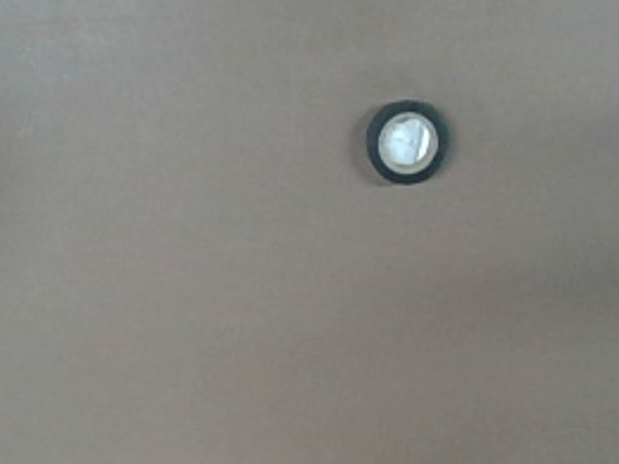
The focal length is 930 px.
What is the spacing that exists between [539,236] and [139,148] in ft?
0.899

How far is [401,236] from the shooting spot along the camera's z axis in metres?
0.625

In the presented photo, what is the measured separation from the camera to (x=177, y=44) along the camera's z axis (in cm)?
59.8

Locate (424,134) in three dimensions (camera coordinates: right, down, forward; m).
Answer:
(0.075, -0.063, 0.605)

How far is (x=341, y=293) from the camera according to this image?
63.2 cm

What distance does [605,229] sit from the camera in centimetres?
62.6

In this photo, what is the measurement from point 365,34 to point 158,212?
17.9 centimetres

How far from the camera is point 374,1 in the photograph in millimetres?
596

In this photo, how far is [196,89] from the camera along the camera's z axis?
60.4 cm

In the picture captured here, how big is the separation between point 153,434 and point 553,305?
0.294m

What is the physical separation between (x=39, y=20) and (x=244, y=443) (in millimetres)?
319

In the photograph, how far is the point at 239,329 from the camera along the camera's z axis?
2.083 ft

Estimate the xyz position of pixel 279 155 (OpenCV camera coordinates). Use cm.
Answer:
(-2.0, -5.0, 61.3)

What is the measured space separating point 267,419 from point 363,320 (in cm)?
9.9

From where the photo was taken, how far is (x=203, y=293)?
2.067ft

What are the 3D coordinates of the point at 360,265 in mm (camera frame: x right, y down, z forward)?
(34, 23, 628)

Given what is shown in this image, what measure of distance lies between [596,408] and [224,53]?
1.165 ft

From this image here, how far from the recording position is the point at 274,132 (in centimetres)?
61.0
